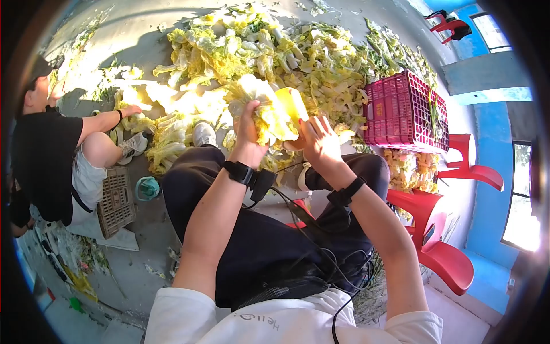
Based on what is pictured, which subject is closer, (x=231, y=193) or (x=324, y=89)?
(x=231, y=193)

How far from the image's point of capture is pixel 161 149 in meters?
0.765

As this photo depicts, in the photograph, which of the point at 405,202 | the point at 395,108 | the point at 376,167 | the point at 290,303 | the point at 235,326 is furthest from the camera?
the point at 405,202

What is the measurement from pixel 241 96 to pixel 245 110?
0.234 feet

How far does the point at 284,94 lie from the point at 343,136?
2.021 feet

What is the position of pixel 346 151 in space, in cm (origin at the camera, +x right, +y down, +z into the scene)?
(43.8, -15.6, 101.0)

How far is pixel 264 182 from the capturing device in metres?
0.353

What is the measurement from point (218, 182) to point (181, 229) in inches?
5.89

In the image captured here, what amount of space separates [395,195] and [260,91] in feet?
3.355

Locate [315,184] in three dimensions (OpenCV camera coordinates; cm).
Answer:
(19.4, 3.6, 82.4)

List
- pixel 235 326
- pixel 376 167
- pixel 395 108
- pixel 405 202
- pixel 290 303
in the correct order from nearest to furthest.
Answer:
pixel 235 326, pixel 290 303, pixel 376 167, pixel 395 108, pixel 405 202

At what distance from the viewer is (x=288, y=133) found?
1.109 feet

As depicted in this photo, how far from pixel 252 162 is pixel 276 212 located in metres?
0.650

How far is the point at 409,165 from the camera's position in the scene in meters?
1.003

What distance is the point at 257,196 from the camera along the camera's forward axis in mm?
361

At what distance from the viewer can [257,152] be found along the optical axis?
1.177ft

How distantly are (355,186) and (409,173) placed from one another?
108.4 centimetres

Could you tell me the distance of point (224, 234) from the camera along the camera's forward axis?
0.326 m

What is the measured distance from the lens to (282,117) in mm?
358

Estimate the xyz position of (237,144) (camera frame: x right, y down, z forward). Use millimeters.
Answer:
(-76, -65, 349)

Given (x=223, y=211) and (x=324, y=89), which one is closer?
(x=223, y=211)

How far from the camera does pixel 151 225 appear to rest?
881 mm

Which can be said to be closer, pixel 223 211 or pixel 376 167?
pixel 223 211
